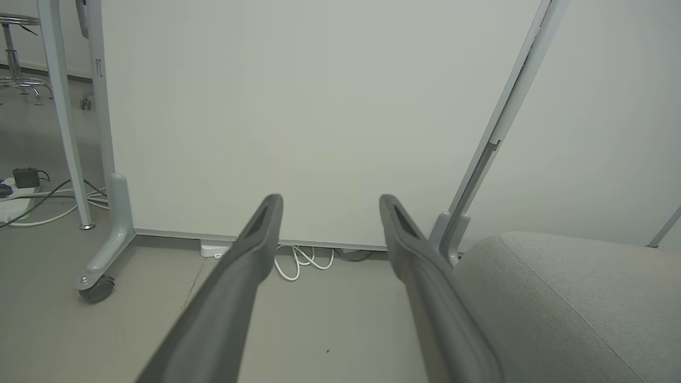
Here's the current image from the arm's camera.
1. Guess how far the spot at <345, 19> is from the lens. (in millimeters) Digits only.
570
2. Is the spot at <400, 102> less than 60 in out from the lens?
yes
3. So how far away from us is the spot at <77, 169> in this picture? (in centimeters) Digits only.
71.3
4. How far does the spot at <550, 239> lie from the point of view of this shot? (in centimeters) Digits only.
58.7
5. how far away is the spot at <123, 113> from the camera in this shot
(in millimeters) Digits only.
582
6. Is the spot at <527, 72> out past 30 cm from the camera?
yes
